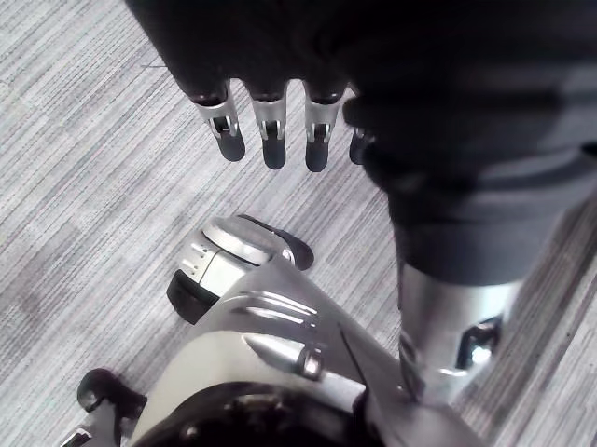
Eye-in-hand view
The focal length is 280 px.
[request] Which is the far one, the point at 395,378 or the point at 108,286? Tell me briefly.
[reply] I think the point at 108,286.
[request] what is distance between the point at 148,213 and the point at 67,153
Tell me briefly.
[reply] About 6.7 in apart.
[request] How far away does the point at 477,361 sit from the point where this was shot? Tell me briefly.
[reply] Estimated at 3.6 in.
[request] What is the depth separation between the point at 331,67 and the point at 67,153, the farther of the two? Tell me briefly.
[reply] Close to 16.9 in.
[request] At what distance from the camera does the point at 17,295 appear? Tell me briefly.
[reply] About 19.1 in.
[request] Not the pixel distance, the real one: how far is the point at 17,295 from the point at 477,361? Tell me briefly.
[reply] Looks like 27.0 in.
